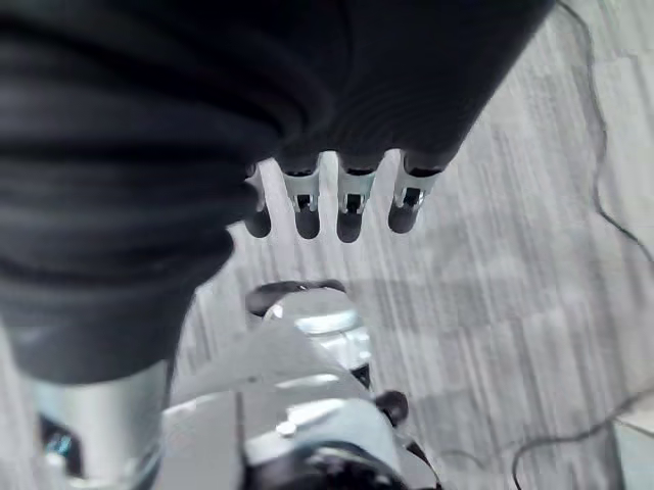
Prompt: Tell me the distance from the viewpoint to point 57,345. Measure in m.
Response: about 0.061 m

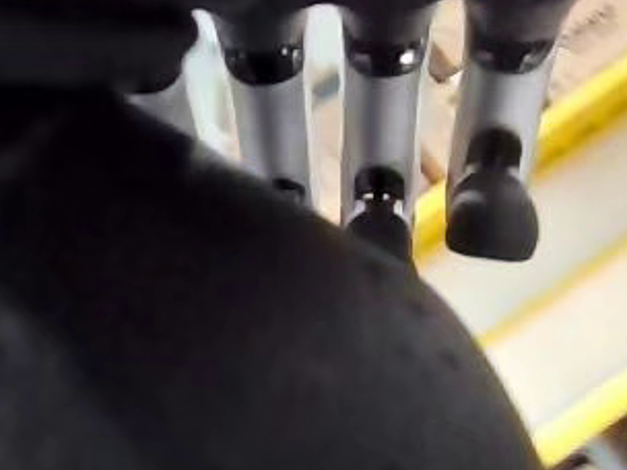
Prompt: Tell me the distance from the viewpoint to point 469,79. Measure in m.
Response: about 0.128 m

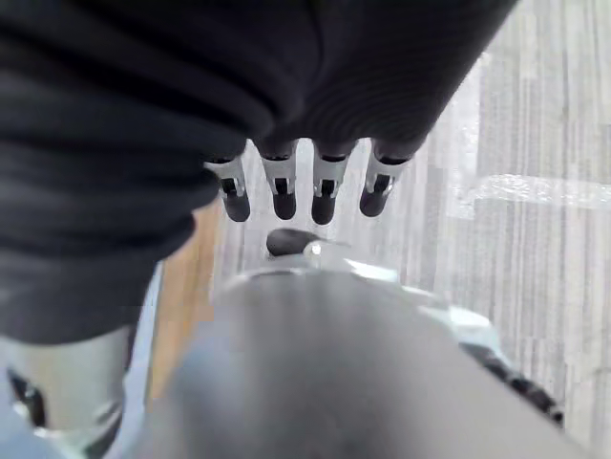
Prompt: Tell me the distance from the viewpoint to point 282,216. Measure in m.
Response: about 0.187 m

